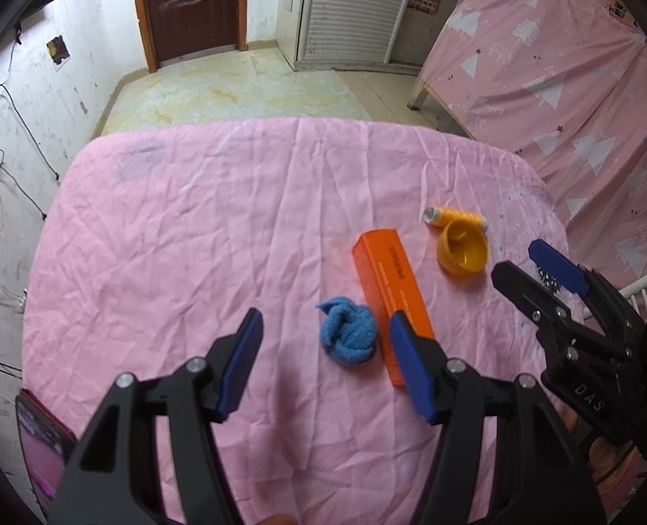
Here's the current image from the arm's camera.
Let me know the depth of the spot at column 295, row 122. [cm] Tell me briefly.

Depth: 21 centimetres.

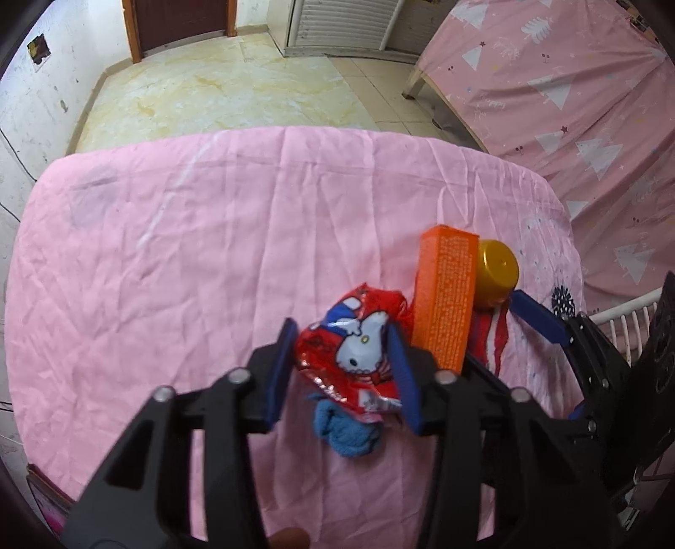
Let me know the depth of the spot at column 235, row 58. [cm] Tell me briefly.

Depth: 124 centimetres.

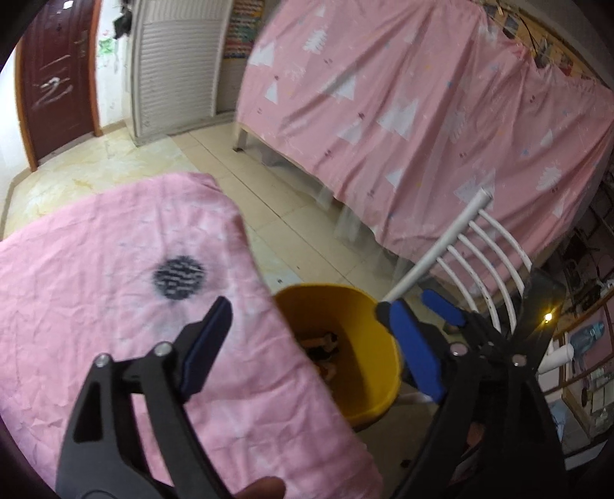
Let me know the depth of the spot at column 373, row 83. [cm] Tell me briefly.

Depth: 92 centimetres.

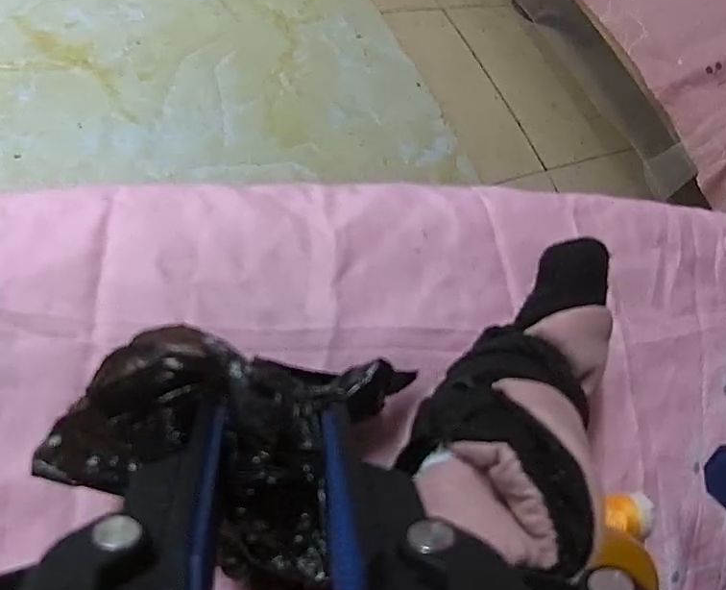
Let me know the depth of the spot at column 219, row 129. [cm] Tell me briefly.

Depth: 106 centimetres.

